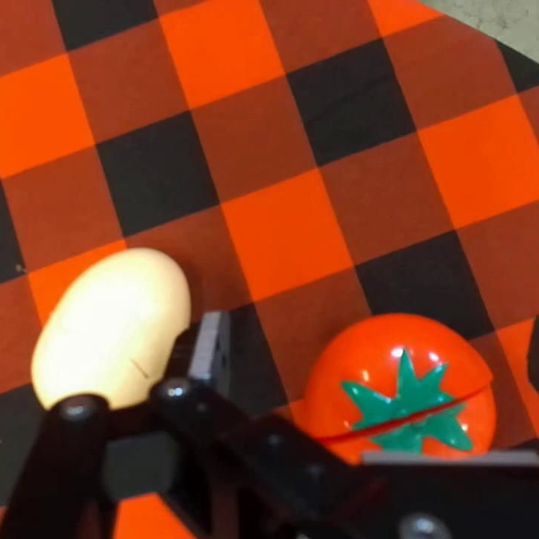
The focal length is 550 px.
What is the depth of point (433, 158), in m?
0.22
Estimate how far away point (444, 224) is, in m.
0.21
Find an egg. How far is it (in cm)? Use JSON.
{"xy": [117, 320], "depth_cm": 18.2}
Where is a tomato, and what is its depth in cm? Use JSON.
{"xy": [400, 379], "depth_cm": 16.9}
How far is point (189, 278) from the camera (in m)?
0.22
